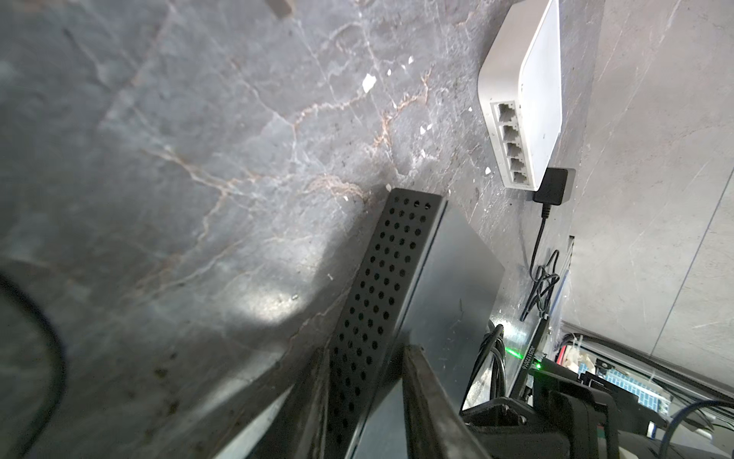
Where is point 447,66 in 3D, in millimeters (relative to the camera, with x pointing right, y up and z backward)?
(39, 67, -123)

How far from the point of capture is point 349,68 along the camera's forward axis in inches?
3.35

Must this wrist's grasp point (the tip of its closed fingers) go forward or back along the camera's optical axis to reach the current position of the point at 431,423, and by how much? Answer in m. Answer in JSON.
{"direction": "back", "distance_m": 0.032}

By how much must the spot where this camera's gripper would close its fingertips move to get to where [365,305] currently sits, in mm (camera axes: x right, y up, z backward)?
(1, 20, -5)

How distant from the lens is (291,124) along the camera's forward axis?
0.074m

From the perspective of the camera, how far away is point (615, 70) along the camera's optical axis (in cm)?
41.9

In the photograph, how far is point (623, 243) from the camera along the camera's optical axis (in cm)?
53.0

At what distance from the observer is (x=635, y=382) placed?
61.1cm

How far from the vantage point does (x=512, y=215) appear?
0.241 m

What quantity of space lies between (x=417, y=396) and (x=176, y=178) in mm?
80

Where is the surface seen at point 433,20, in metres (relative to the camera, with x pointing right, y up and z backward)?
(0.029, 0.078, -0.110)

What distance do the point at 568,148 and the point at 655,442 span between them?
0.314 meters

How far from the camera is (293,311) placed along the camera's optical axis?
8.7cm

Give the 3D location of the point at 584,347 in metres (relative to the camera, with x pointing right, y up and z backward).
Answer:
(0.580, -0.324, -0.681)

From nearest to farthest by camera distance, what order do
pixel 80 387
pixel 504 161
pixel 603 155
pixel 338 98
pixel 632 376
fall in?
pixel 80 387 → pixel 338 98 → pixel 504 161 → pixel 603 155 → pixel 632 376

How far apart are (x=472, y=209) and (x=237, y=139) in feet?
0.497

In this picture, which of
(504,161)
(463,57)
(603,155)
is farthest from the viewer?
(603,155)

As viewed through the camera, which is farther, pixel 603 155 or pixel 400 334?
pixel 603 155

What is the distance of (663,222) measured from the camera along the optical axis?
1.544 feet

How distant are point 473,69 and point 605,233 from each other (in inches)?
24.17

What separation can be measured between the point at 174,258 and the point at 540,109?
202mm

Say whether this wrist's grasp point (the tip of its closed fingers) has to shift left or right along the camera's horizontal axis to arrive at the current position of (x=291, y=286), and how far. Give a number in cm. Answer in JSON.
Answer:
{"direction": "left", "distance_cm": 2.4}

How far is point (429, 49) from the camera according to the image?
0.367ft

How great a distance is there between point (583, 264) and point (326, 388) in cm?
74.5

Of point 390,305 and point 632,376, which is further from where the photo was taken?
point 632,376

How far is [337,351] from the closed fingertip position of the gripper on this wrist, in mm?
12

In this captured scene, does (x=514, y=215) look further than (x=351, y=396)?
Yes
